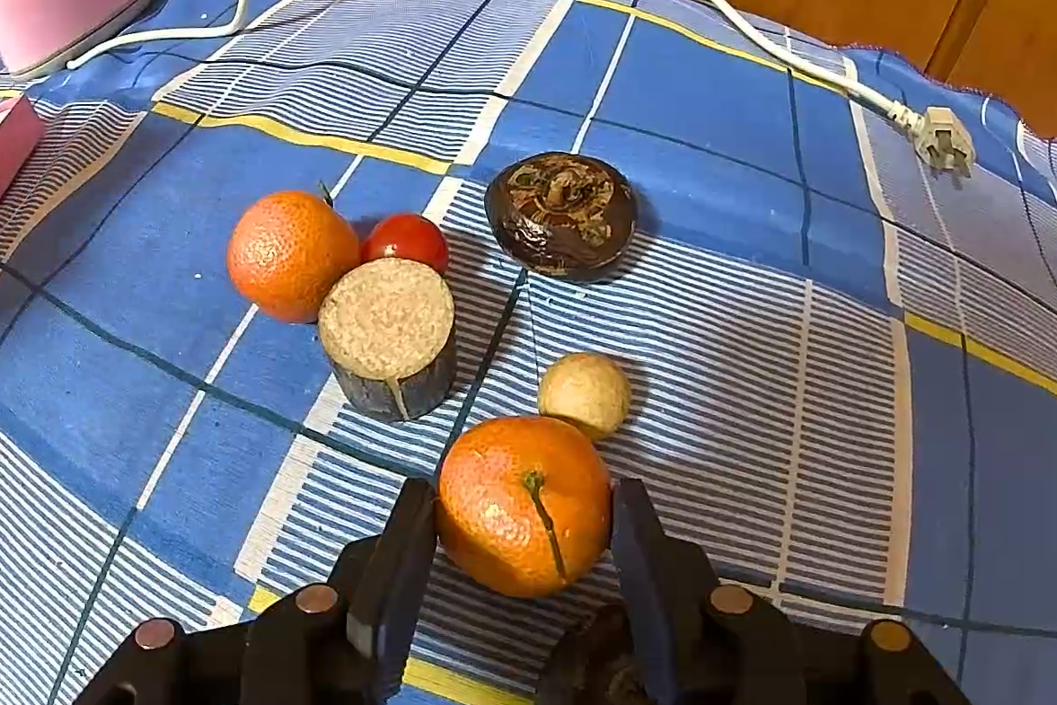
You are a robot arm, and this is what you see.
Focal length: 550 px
Q1. To widen the gap between the small red fruit near [406, 236] and the pale round fruit near [585, 386] by moving only the small red fruit near [406, 236], should it be shoved right or left in the image?
A1. left

Q2. To narrow the gap between the small red fruit near [406, 236] and the pale round fruit near [585, 386] by nudging only the pale round fruit near [585, 386], which side of the pale round fruit near [585, 386] do you touch, right or left, in the camera's view?
A2. right

Q3. Treated as a south-up map, would the small red fruit near [406, 236] lie to the south of the pale round fruit near [585, 386]?
A3. yes

